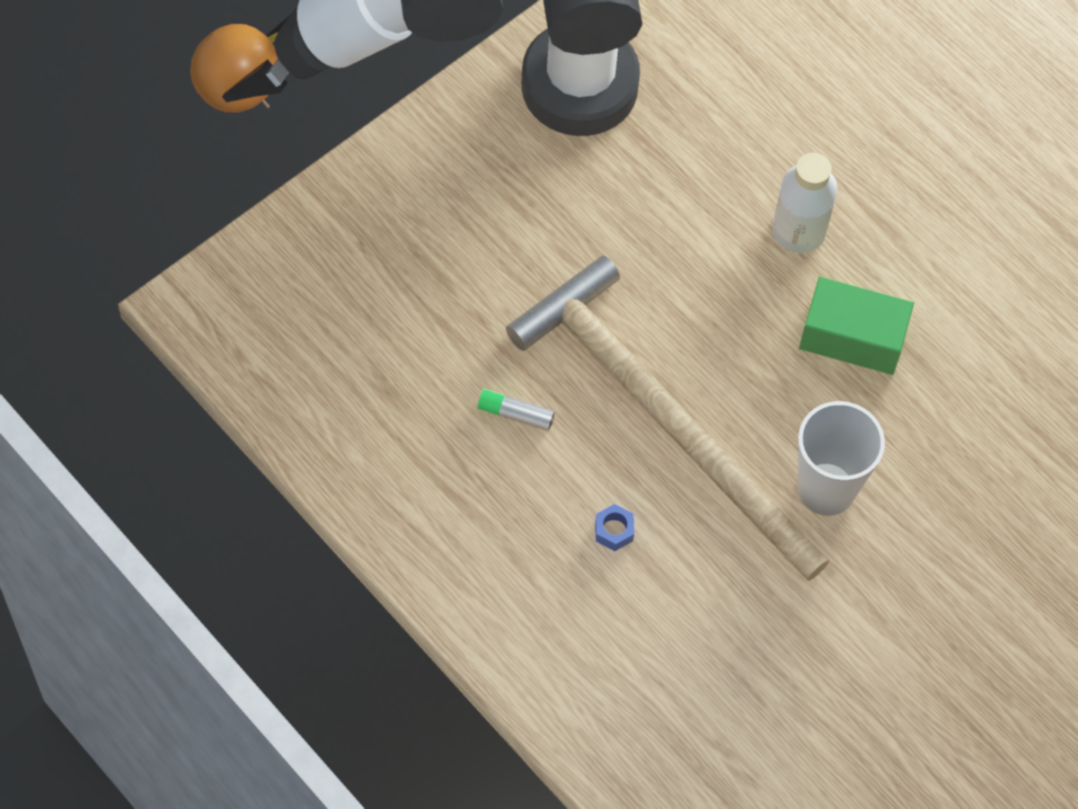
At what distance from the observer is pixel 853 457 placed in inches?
92.50

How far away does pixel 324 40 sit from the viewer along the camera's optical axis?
232.4cm

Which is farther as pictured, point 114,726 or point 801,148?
point 114,726

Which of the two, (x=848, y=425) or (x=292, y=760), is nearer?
(x=292, y=760)

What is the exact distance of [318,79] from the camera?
3.374 m

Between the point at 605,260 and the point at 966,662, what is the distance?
1.545 feet

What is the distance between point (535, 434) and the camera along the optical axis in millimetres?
2385

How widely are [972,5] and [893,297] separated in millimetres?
354

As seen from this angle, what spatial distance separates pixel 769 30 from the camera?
2.573 m

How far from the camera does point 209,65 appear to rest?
7.888 ft

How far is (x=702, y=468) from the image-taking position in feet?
7.750

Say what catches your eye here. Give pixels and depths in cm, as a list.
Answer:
- cup (836, 456): 236.4 cm
- hammer (660, 405): 237.3 cm

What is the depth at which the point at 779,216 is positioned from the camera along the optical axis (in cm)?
244.2

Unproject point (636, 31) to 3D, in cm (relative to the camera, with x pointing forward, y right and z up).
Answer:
(238.4, 8.4, 32.2)

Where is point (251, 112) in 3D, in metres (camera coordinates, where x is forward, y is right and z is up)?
(3.350, -0.349, 0.354)

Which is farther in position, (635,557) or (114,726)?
(114,726)

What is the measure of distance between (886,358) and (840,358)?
0.145 feet

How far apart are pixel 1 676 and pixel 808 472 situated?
112.4 cm
